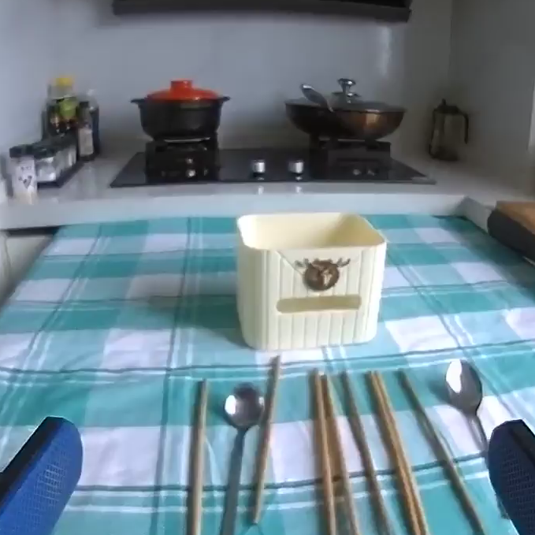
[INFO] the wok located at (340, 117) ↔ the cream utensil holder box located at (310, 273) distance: 70.4 cm
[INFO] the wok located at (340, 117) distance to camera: 110.4 cm
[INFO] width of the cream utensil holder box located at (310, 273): 16.4 cm
